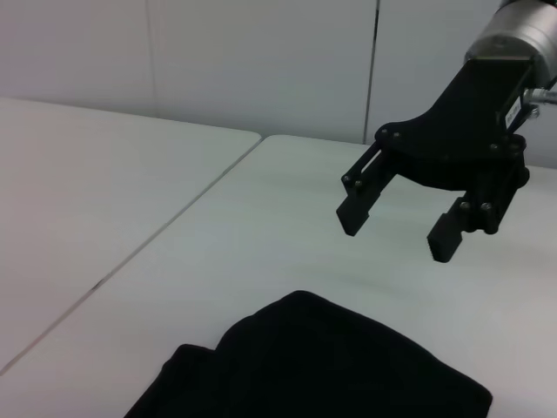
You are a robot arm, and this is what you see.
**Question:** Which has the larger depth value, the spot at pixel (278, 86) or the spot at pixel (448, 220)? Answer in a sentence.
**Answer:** My answer is the spot at pixel (278, 86).

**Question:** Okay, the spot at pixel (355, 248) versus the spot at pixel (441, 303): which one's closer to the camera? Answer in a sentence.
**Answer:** The closer one is the spot at pixel (441, 303).

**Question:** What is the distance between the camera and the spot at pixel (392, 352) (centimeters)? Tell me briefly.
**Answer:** Close to 40.7 centimeters.

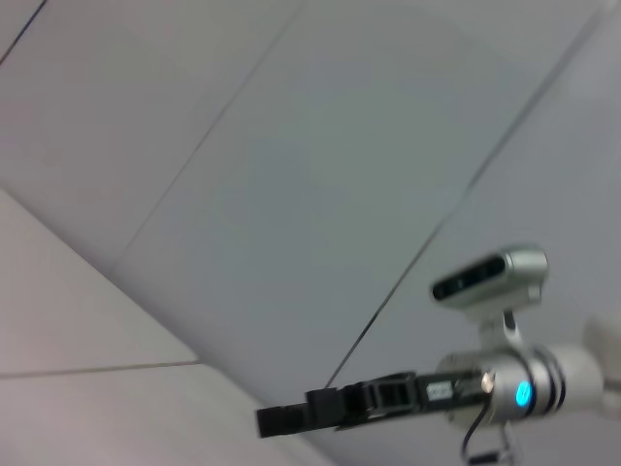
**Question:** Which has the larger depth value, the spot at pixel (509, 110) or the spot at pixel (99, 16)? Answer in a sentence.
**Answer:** My answer is the spot at pixel (99, 16).

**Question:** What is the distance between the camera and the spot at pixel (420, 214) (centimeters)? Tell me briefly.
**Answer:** Close to 79.0 centimeters.

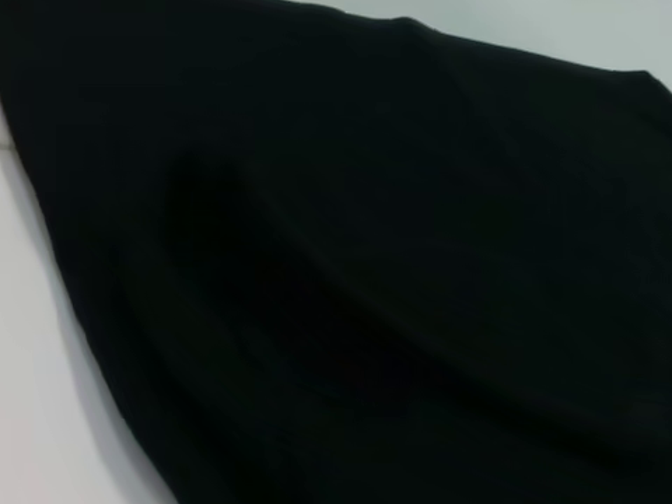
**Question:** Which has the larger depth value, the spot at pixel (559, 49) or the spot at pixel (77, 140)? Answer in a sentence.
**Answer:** My answer is the spot at pixel (559, 49).

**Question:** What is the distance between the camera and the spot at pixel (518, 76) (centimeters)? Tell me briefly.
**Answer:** Close to 56.1 centimeters.

